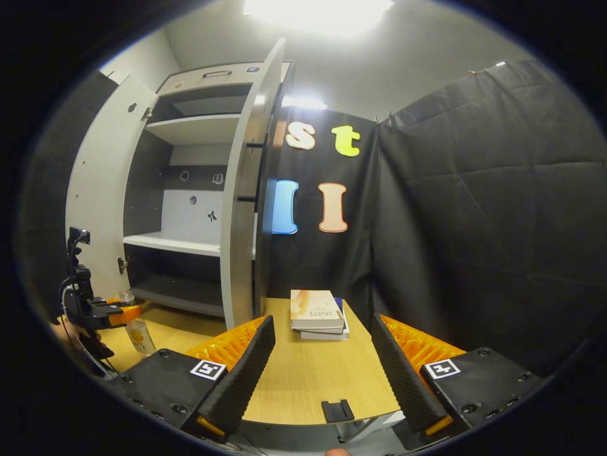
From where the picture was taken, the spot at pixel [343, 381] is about 0.370 metres away.
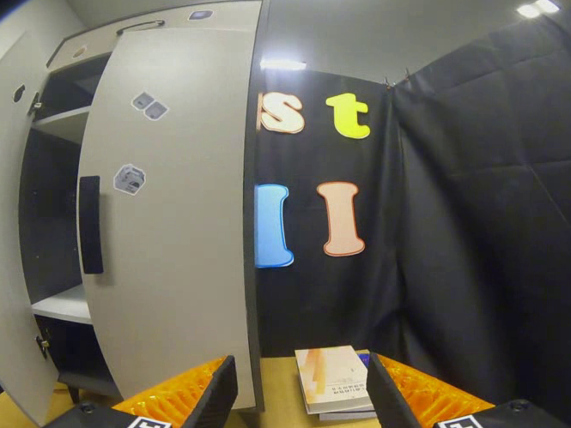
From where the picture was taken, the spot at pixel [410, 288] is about 0.909 metres away.
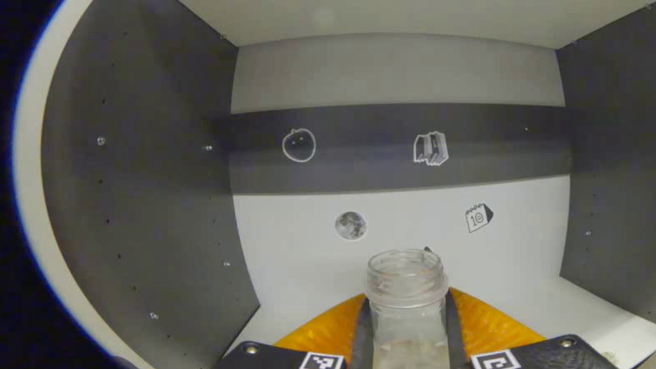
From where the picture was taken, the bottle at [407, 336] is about 0.105 metres away.
